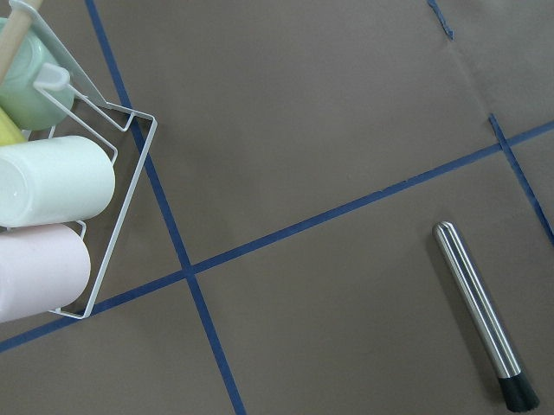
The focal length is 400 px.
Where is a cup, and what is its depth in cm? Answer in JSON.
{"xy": [56, 181], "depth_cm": 29.6}
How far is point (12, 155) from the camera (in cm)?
27.8
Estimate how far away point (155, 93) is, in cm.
46.6
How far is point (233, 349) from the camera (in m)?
0.423
